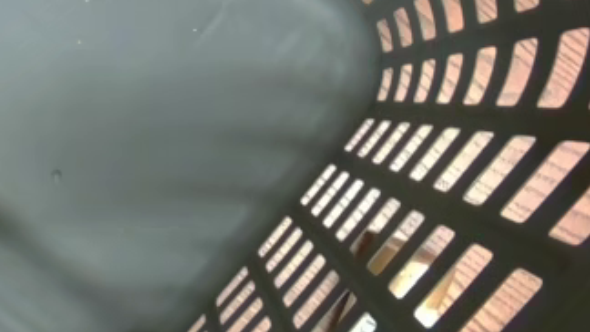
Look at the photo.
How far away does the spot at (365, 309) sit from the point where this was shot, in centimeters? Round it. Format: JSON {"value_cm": 20}
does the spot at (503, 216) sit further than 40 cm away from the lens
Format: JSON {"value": false}
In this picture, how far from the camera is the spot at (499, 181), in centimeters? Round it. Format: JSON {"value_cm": 19}
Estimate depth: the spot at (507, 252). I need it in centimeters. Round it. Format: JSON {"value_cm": 16}
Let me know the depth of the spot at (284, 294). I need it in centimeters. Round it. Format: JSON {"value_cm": 26}
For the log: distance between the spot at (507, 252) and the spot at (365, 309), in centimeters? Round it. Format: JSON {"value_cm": 5}
